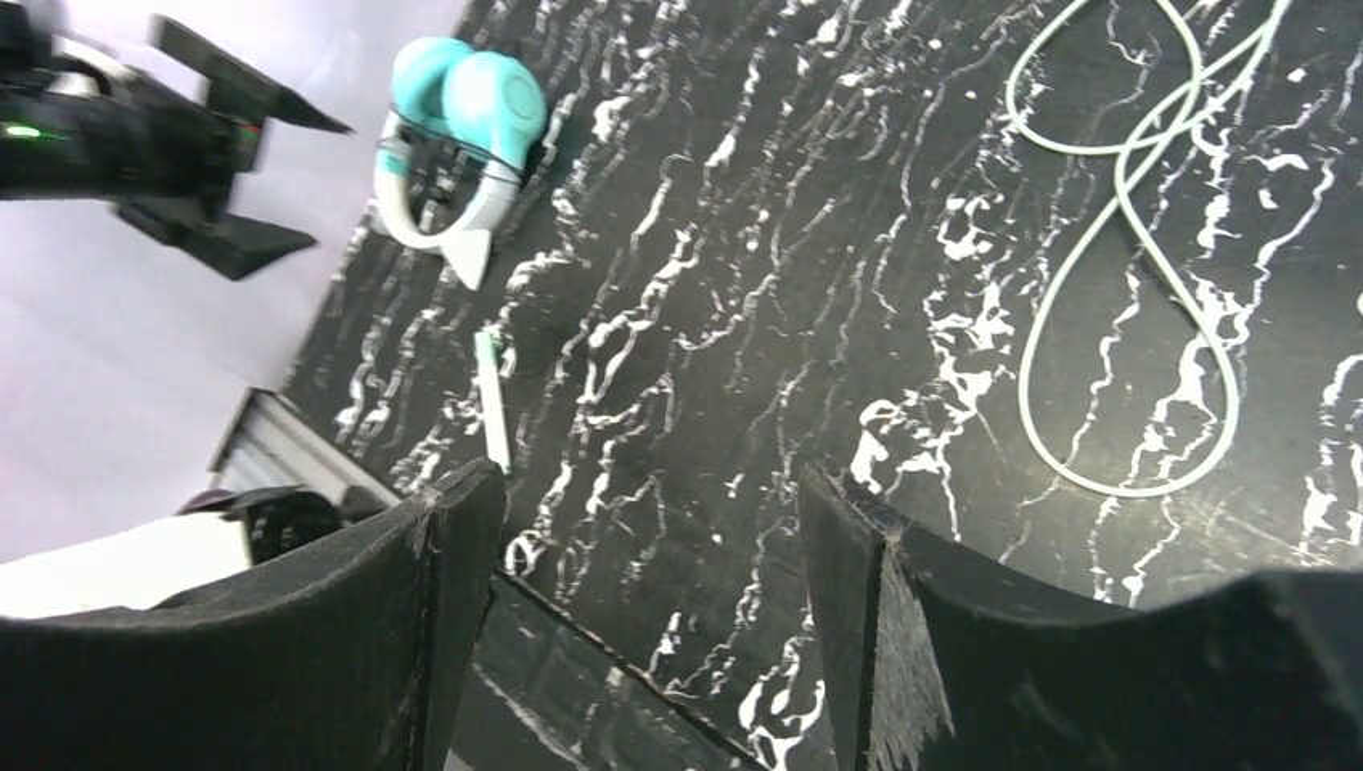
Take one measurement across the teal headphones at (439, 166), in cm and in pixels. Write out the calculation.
Physical span: about 18.2 cm
Edges: (406, 244), (488, 52)
Span in the image = sqrt((488 - 406)^2 + (244 - 52)^2) = 209 px
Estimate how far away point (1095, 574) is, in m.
0.335
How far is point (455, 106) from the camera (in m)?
0.558
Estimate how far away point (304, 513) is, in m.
0.453
